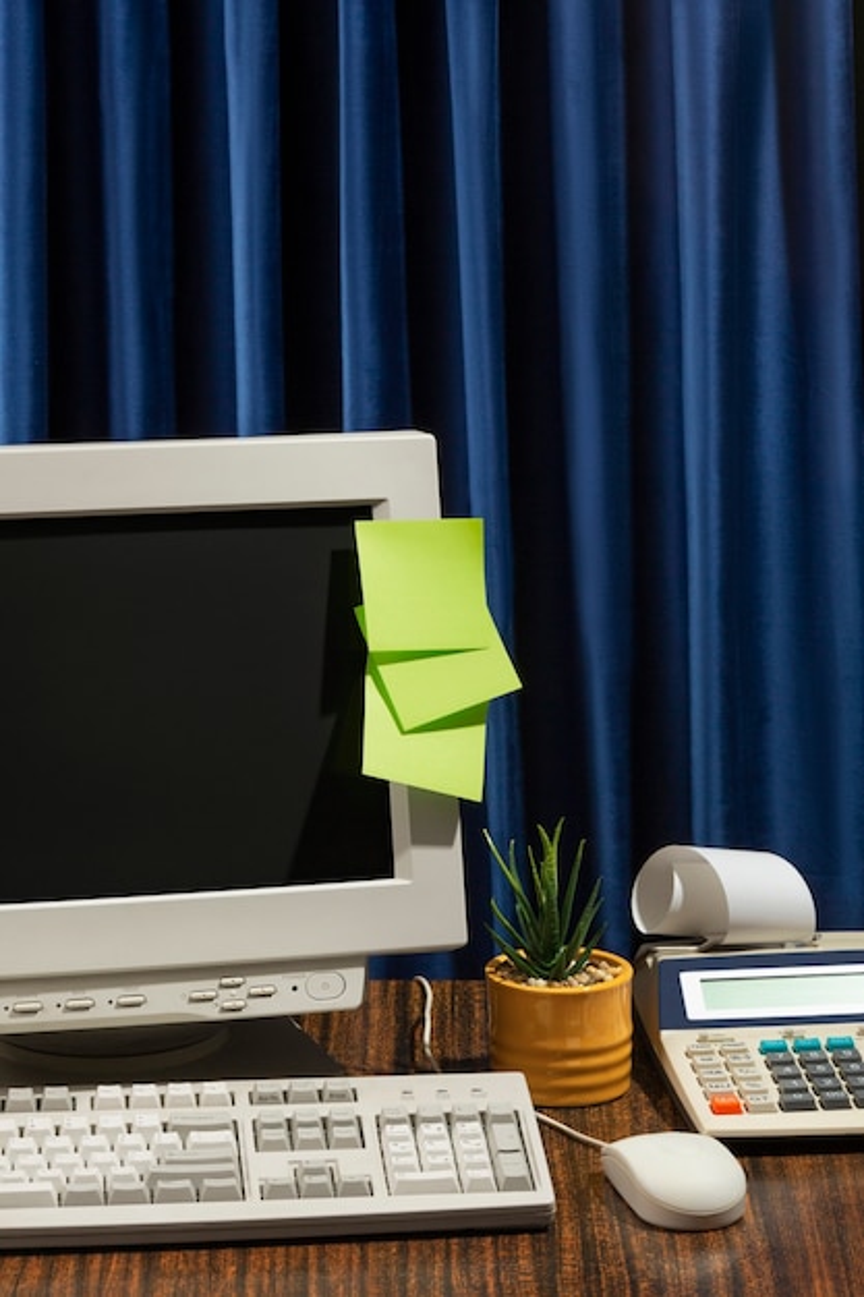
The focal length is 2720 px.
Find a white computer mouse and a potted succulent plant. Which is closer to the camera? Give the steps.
White computer mouse: at (676, 1179), depth ≈ 133.0 cm
Potted succulent plant: at (556, 983), depth ≈ 149.4 cm
Depths: 133.0 < 149.4
Answer: white computer mouse
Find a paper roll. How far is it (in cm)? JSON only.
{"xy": [724, 898], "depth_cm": 154.3}
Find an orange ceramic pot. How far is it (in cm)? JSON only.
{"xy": [564, 1034], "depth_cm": 147.2}
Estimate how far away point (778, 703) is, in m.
1.819
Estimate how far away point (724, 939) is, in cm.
154.8
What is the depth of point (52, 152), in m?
1.788
